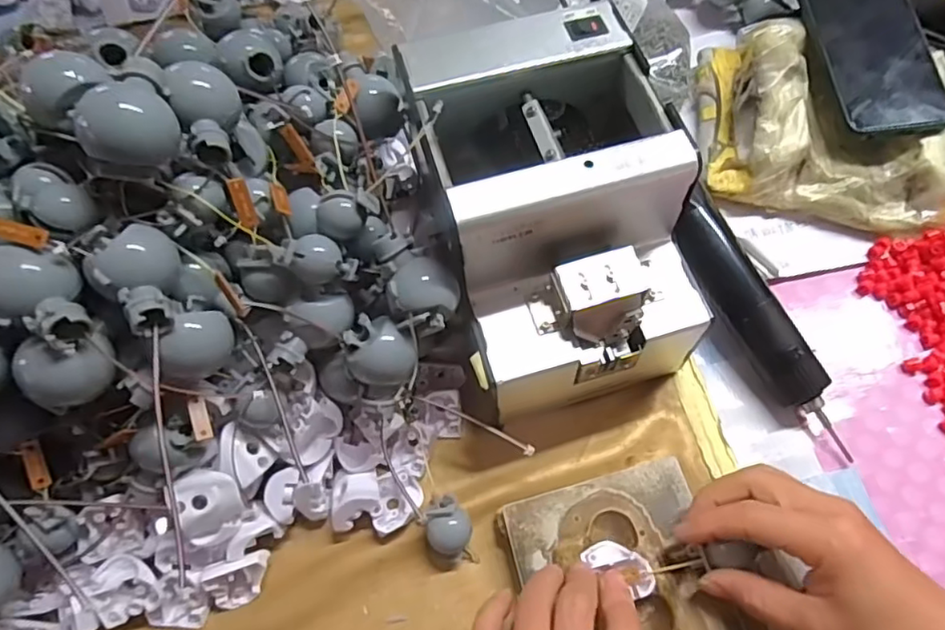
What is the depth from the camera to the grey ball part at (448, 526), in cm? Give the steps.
Opposite edges: (448, 495), (448, 566)
True size parallel to the image plane ~ 3.9 cm
Size in the image = 566 - 495 = 71 px
Focal length ~ 610 px
Distance = focal length * true size / size in the image = 610 * 3.9 / 71 = 33.5 cm
